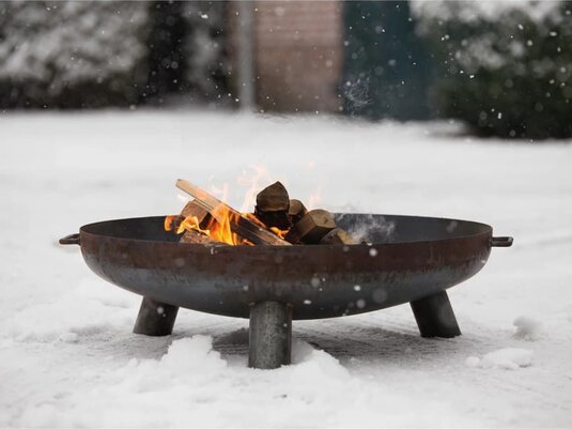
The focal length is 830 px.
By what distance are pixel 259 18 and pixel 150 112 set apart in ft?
7.38

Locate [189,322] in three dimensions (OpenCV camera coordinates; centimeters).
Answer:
(-41, 46, 351)

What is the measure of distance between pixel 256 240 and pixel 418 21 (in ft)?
32.1

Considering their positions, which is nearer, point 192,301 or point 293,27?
point 192,301

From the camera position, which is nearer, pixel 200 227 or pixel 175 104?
pixel 200 227

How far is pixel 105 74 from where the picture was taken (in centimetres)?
1288

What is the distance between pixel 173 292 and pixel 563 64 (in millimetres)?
9934

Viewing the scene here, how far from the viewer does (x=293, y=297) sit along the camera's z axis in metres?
2.54

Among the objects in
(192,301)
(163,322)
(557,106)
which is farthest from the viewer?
(557,106)

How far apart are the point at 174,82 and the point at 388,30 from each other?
3291mm

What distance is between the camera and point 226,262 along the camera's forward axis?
2.47 metres

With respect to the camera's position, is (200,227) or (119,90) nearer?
(200,227)

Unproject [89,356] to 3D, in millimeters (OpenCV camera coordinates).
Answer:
(-683, 494, 2891)

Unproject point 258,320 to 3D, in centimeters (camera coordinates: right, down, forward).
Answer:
(-9, 33, 258)

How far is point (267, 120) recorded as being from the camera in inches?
494

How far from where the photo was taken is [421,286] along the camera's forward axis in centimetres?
268

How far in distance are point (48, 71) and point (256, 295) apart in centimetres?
1142

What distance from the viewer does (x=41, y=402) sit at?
7.81 ft

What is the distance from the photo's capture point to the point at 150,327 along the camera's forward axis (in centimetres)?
321

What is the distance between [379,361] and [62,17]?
1177 centimetres

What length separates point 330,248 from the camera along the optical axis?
96.5 inches

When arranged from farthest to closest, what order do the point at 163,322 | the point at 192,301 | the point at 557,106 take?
the point at 557,106 → the point at 163,322 → the point at 192,301

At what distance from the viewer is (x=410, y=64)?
12.5 metres
